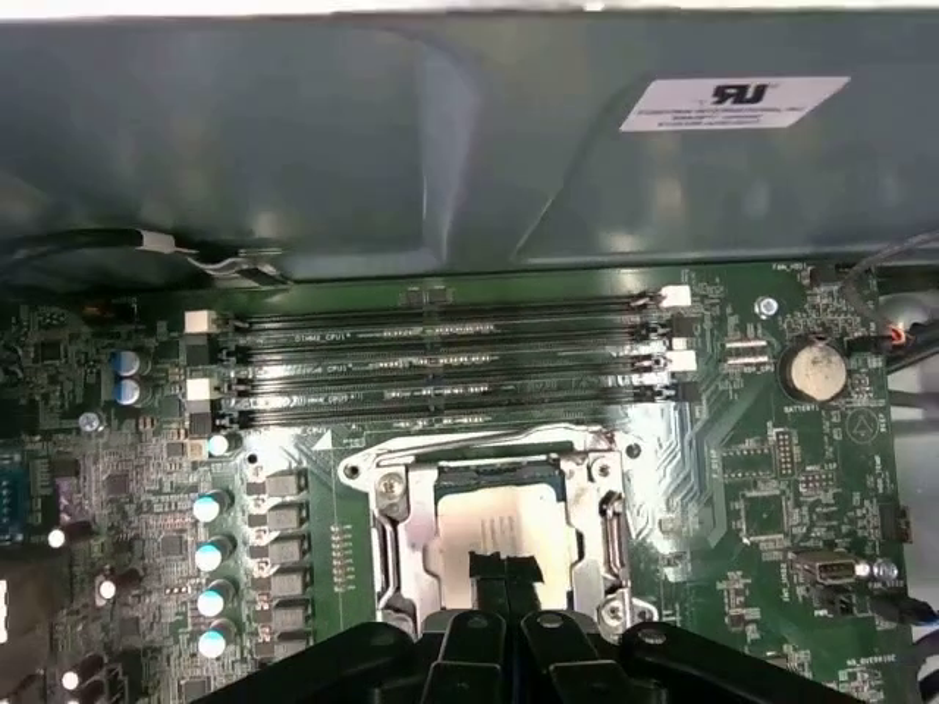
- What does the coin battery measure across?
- 2.3 cm.
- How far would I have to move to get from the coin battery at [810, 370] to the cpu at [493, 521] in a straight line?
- 12.1 cm.
